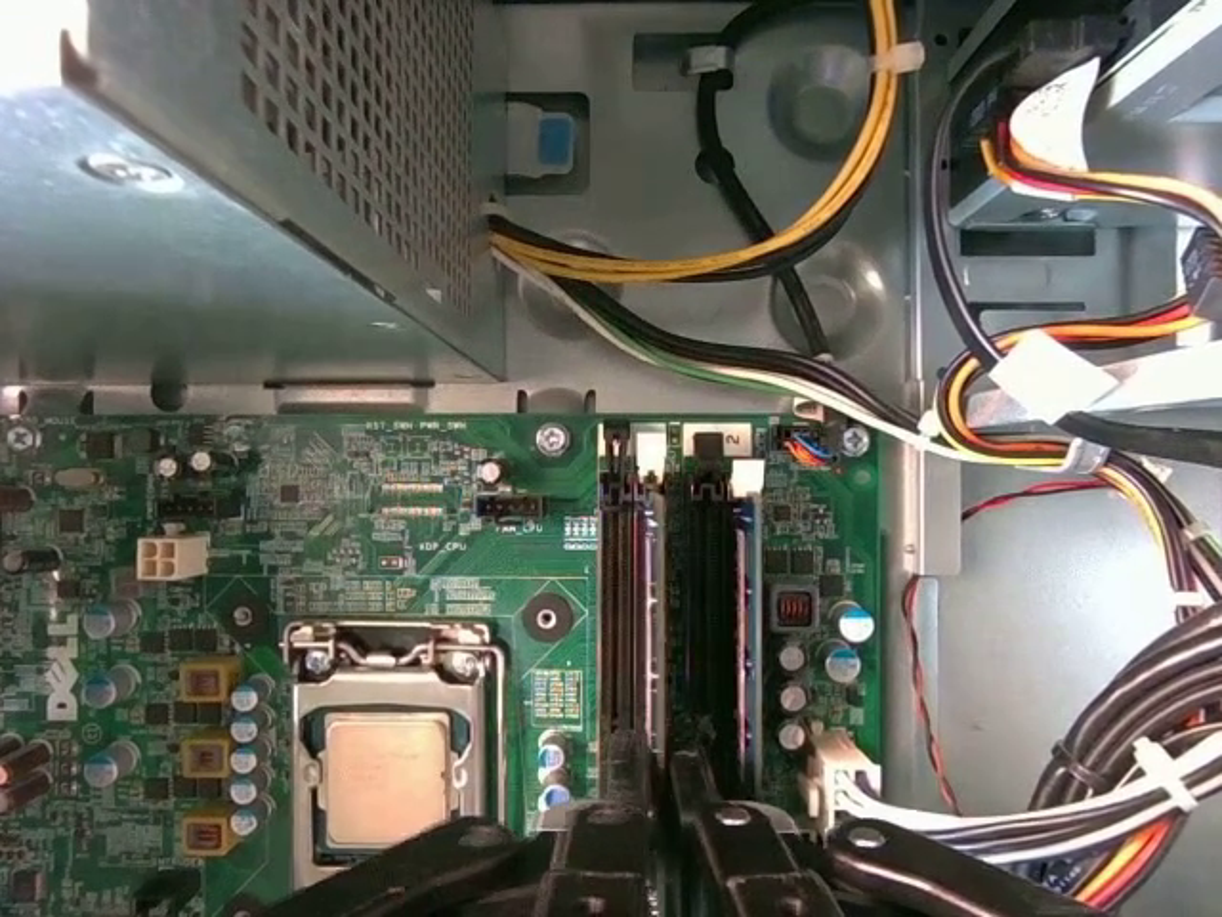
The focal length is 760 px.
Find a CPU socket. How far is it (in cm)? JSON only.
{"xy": [384, 767], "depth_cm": 17.9}
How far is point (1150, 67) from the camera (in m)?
0.114
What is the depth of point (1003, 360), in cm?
11.8
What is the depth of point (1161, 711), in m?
0.129
